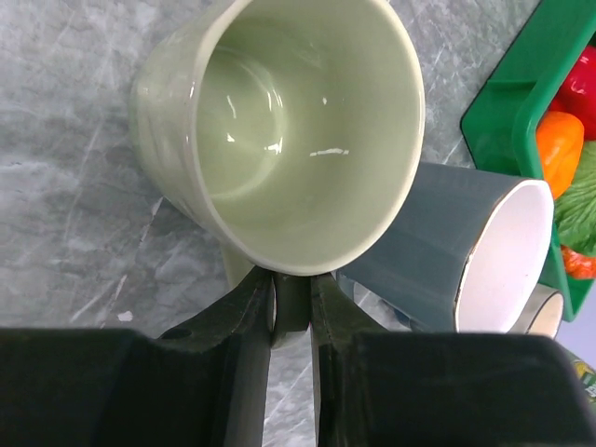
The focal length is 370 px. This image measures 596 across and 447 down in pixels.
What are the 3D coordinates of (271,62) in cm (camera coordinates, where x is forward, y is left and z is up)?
(16.7, 1.5, 7.3)

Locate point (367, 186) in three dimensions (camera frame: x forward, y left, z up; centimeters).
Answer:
(14.8, -2.5, 1.4)

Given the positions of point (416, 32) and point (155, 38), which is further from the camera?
point (416, 32)

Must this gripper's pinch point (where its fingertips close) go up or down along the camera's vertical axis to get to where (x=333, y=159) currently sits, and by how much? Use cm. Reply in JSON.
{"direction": "up", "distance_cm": 4.6}

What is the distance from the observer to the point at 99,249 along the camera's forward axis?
16.2 centimetres

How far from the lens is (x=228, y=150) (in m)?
0.181

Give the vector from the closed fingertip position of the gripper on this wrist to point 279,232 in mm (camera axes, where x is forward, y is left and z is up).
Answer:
(1, 5, 14)

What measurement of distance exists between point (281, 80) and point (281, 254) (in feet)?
0.302

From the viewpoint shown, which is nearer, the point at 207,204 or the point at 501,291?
the point at 207,204

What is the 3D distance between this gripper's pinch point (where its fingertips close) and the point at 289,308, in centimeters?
2.3

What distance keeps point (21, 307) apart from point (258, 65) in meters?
0.147

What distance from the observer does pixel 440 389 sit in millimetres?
31

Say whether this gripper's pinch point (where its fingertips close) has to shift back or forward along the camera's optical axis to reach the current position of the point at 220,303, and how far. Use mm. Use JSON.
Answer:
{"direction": "back", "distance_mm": 53}

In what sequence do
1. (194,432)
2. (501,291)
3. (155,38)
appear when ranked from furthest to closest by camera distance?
1. (501,291)
2. (155,38)
3. (194,432)

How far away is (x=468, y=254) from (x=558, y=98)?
10.49 inches

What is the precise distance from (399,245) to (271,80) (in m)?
0.100

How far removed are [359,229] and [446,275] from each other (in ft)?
0.128

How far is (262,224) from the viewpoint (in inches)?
6.24

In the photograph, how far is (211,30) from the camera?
0.277 feet

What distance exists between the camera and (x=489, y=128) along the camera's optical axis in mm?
281

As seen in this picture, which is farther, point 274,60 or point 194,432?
point 274,60

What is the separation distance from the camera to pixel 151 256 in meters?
0.178

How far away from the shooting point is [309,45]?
0.140 meters

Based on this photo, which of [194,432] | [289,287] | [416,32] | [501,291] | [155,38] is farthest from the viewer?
[416,32]

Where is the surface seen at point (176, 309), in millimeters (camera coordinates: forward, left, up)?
(194, 68, -47)

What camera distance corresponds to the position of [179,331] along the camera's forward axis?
7.6 centimetres

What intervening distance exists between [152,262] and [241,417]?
4.88 inches
